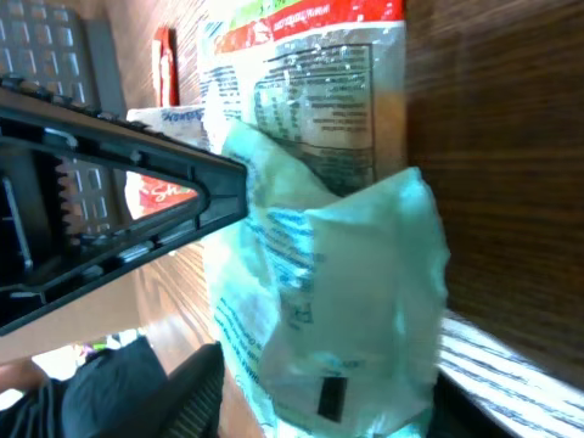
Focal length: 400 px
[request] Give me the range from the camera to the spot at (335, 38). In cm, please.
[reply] The depth is 10.2 cm.
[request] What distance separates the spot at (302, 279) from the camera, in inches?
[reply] 3.5 in from the camera.
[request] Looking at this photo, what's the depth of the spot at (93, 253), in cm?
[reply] 11.5 cm.
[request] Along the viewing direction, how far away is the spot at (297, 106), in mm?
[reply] 119 mm.
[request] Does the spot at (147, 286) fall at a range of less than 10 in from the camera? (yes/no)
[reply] No.
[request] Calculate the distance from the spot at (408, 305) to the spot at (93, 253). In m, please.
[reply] The distance is about 0.088 m.
